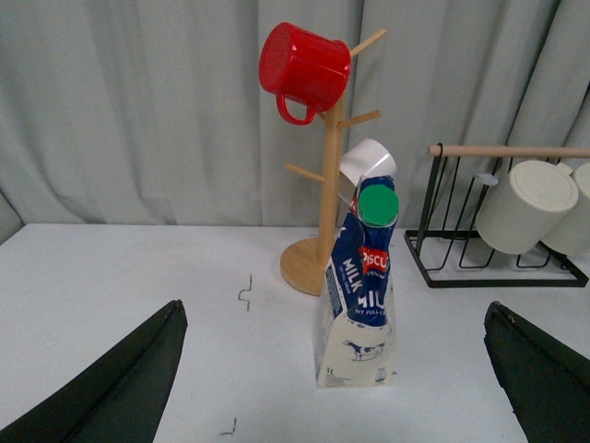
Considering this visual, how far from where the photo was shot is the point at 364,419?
346mm

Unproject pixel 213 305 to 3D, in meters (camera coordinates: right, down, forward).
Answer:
(-0.105, 0.099, 0.471)

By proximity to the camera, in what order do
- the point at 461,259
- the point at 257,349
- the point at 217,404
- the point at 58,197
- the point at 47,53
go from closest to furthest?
1. the point at 217,404
2. the point at 257,349
3. the point at 47,53
4. the point at 461,259
5. the point at 58,197

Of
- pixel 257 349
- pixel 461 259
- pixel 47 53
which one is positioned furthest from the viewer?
pixel 461 259

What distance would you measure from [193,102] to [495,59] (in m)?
0.39

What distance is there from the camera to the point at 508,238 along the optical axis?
457mm

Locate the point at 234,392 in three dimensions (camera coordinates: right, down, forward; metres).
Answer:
(-0.060, 0.165, 0.366)

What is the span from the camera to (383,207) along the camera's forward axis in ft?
0.83

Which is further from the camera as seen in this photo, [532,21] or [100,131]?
[100,131]

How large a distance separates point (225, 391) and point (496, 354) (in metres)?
0.33

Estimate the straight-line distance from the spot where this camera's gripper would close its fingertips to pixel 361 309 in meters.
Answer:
0.17

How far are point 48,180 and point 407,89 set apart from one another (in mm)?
550

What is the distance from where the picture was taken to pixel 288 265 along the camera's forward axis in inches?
20.58

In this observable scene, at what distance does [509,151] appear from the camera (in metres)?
0.47

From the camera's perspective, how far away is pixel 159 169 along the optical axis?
0.56 m

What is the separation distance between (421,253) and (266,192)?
0.845 feet

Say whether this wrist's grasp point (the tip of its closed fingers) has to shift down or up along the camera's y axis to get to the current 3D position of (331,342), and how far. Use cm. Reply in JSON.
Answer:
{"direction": "down", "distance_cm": 7.2}

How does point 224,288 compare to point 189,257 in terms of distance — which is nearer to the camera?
point 224,288

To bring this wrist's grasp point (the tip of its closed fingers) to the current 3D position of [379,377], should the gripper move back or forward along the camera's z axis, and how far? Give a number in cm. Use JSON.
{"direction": "forward", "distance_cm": 25.4}

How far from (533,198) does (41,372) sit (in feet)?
1.85

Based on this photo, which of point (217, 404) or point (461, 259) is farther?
point (461, 259)

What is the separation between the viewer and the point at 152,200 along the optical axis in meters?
0.59

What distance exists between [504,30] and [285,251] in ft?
1.31

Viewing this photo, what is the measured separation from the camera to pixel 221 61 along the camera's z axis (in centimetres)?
46.2

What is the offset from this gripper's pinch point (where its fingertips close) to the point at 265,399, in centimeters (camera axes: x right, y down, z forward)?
(-3.9, 14.8, 25.9)

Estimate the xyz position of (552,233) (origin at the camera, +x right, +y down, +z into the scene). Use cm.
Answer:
(32.8, 0.8, 46.4)

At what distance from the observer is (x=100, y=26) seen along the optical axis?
0.44 m
